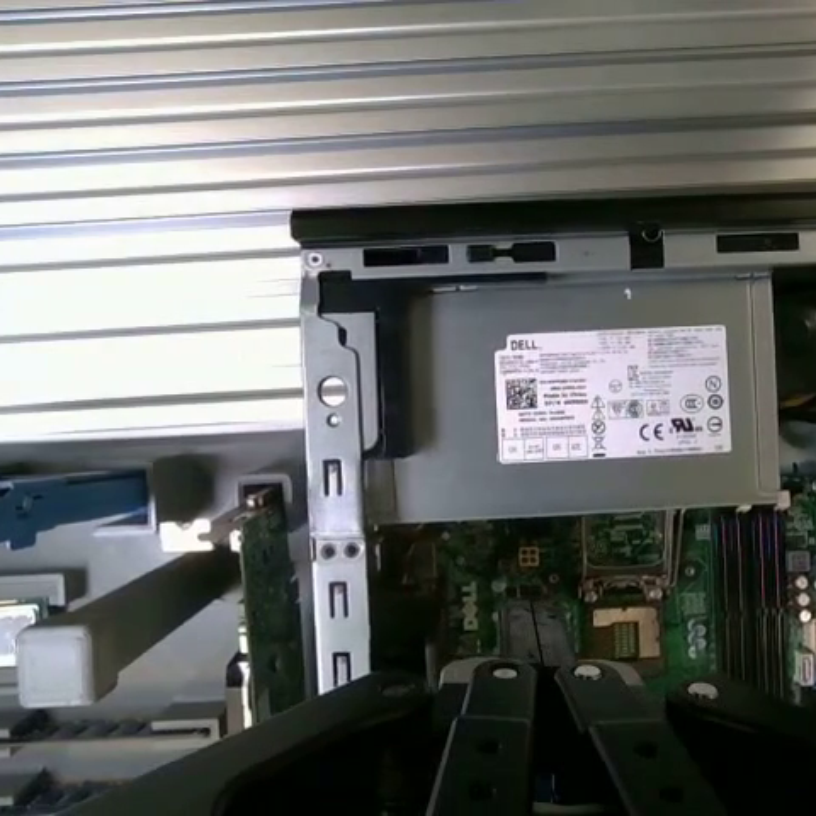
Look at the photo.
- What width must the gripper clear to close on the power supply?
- 7.8 centimetres
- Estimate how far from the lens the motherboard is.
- 35.9 centimetres
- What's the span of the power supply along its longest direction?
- 12.1 centimetres
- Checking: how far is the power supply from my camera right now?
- 22.3 centimetres
